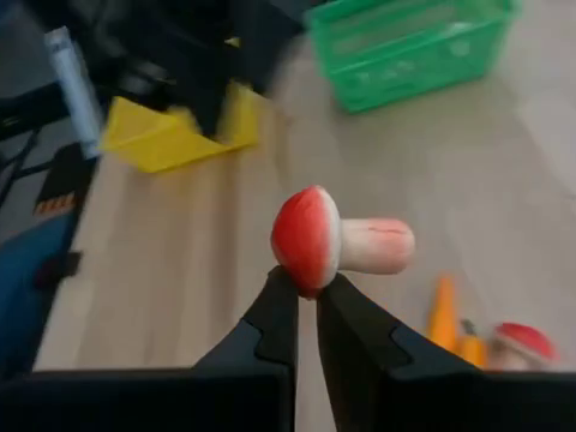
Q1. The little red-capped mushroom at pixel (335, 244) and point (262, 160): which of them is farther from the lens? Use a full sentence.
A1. Of the pair the little red-capped mushroom at pixel (335, 244) and point (262, 160), the one farther out is point (262, 160).

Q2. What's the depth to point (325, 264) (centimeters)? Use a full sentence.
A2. Seen from the camera, point (325, 264) lies at a depth of 9.3 centimeters.

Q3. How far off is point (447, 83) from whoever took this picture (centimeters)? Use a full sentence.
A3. Looking through the camera, point (447, 83) is about 34.0 centimeters away.

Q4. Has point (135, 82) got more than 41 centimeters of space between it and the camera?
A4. No.

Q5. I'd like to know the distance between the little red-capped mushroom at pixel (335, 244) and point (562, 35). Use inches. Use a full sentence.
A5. The vector from the little red-capped mushroom at pixel (335, 244) to point (562, 35) has a length of 14.4 inches.

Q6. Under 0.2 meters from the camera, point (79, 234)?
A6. No.

